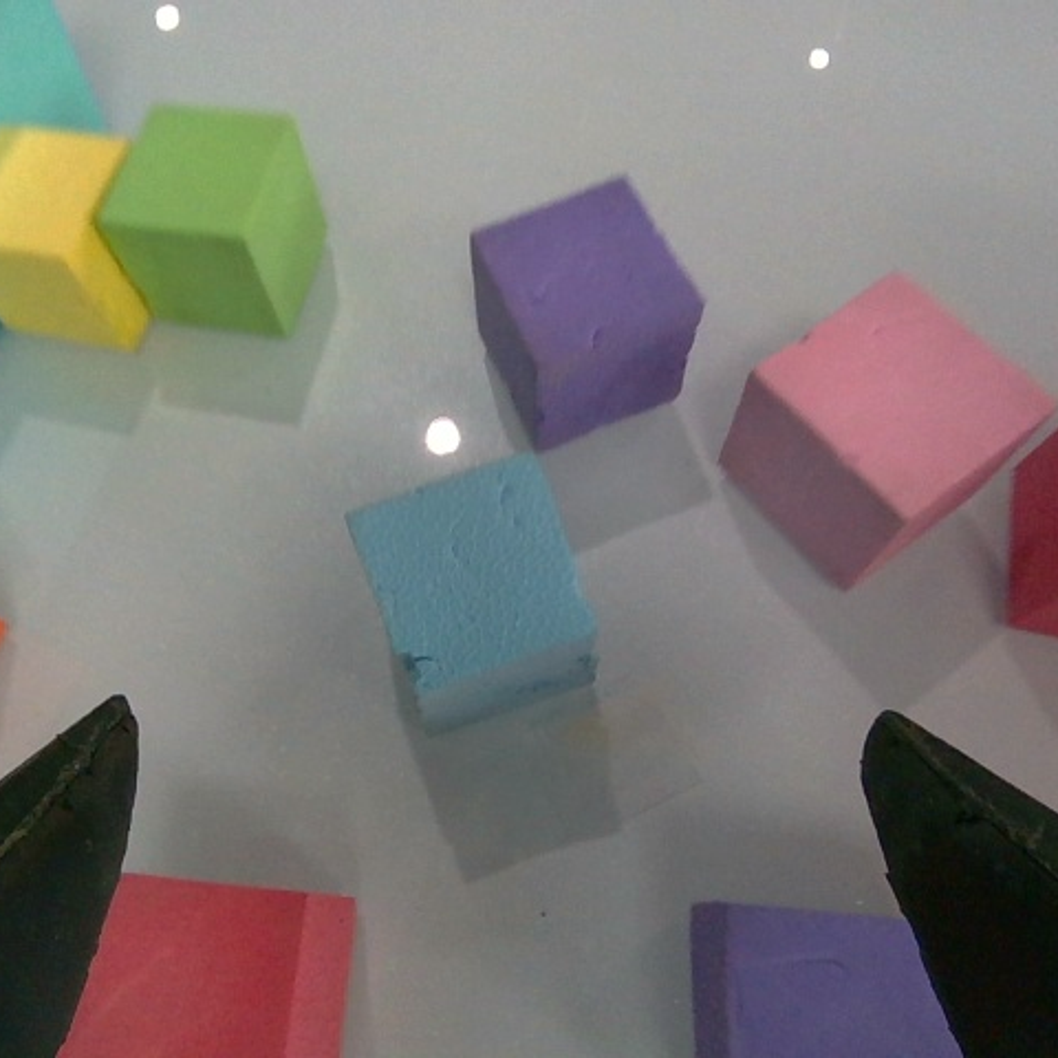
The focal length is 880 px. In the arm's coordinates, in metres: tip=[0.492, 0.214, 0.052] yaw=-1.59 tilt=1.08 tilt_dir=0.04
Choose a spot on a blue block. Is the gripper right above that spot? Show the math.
Blue block: pixel (468, 563)
Spot straight below the gripper: (517, 947)
Gap right in the image ~ -0.010 m
Gap up in the image ~ 0.089 m
Image right, in the arm's axes = (cos(yaw), sin(yaw)) = (cos(-1.59), sin(-1.59)) = (-0.019, -1.000)
Image up, in the arm's axes = (-sin(yaw), cos(yaw)) = (1.000, -0.019)
Move = gap right * image right + gap up * image up = -0.010 * (-0.019, -1.000) + 0.089 * (1.000, -0.019) = (0.089, 0.008) m
Target = tip + move = (0.492, 0.214) + (0.089, 0.008) = (0.581, 0.222) m
Length of the move = sqrt(0.089**2 + 0.008**2) = 0.089 m
Lined up (within 0.02 m)? 0.089 >= 0.02, so no
